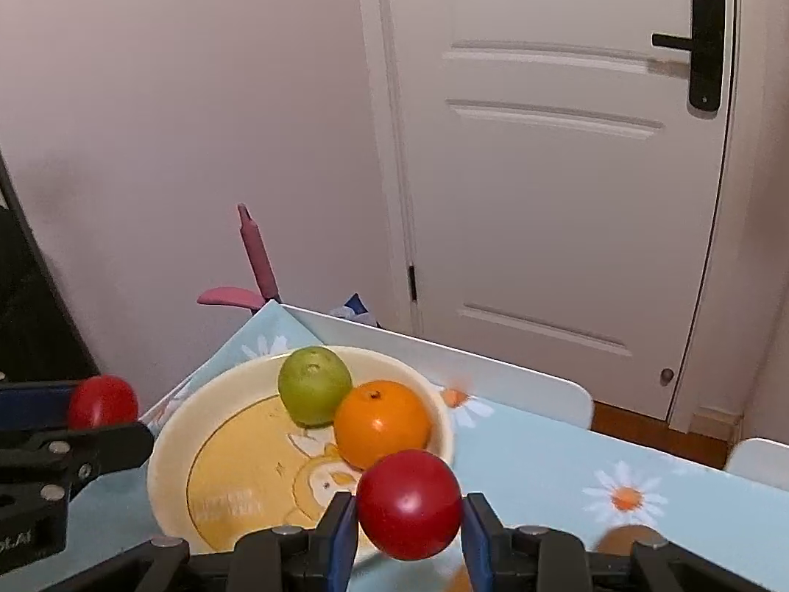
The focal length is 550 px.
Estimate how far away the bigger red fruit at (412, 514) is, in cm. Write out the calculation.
Real size ~ 2.8 cm
Edge pixels: (391, 454), (428, 557)
Size in the image = sqrt((428 - 391)**2 + (557 - 454)**2) = 109 px
Distance from the camera = focal length * real size / size in the image = 550 * 2.8 / 109 = 14.1 cm
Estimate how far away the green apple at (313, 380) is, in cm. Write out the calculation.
Real size ~ 5.4 cm
Edge pixels: (291, 417), (332, 351)
Size in the image = sqrt((332 - 291)**2 + (417 - 351)**2) = 78 px
Distance from the camera = focal length * real size / size in the image = 550 * 5.4 / 78 = 38.1 cm
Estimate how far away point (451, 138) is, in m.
1.221
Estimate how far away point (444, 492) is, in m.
0.136
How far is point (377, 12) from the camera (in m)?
1.079
